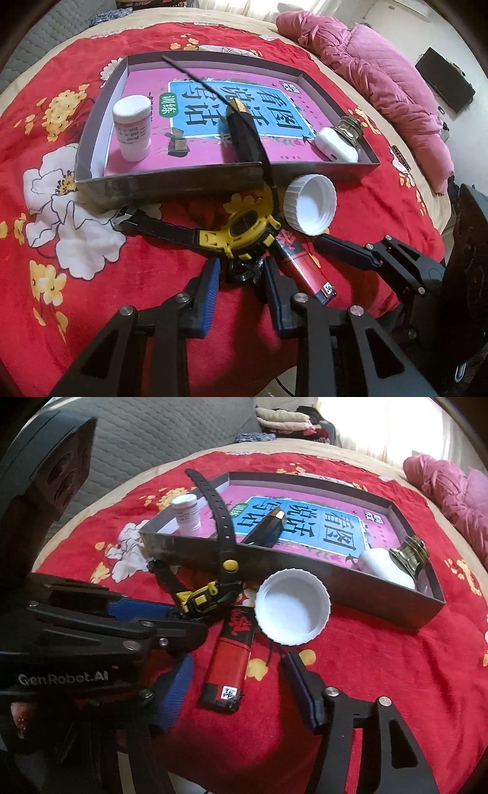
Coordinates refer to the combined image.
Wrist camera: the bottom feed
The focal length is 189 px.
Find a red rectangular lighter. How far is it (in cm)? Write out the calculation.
Pixel: (230, 659)
Endpoints: (212, 654), (248, 663)
Apparent size = √((248 - 212)² + (663 - 654)²) = 37 px
Actual size ≈ 2.2 cm
Distance = focal length × actual size / apparent size = 189 × 2.2 / 37 = 11.2 cm
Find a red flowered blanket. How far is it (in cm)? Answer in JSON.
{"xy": [381, 671], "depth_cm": 10.0}
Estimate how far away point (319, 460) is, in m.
0.43
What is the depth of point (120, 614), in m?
0.11
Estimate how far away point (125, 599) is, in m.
0.11
